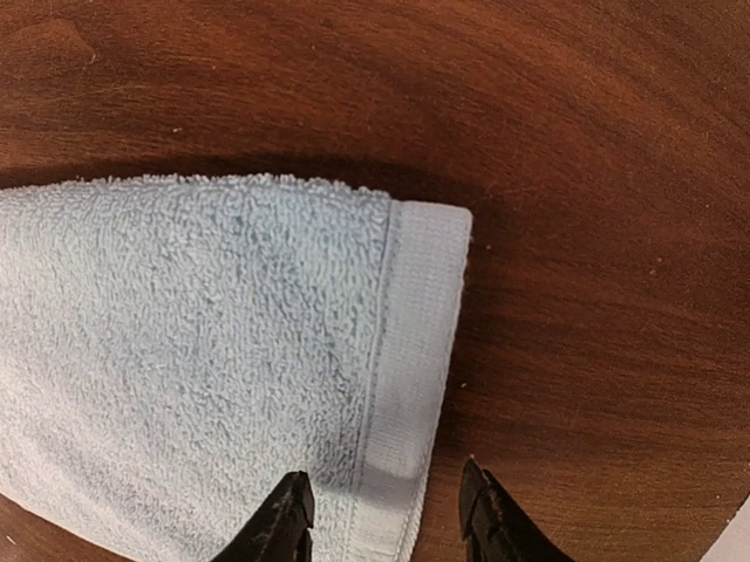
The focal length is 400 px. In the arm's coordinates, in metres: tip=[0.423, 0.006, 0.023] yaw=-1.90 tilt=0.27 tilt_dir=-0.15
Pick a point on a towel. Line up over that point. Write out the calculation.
Towel: pixel (212, 336)
Where the gripper would land: (388, 476)
Offset right in the image ≈ -0.043 m
Offset up in the image ≈ 0.040 m
Image right, in the arm's axes = (cos(yaw), sin(yaw)) = (cos(-1.90), sin(-1.90)) = (-0.323, -0.946)
Image up, in the arm's axes = (-sin(yaw), cos(yaw)) = (0.946, -0.323)
Move = offset right × image right + offset up × image up = -0.043 × (-0.323, -0.946) + 0.040 × (0.946, -0.323) = (0.052, 0.028) m
Target = tip + move = (0.423, 0.006) + (0.052, 0.028) = (0.475, 0.034) m
Length of the move = √(0.052² + 0.028²) = 0.059 m
Lined up before moving (within 0.02 m)? 0.059 ≥ 0.02, so no
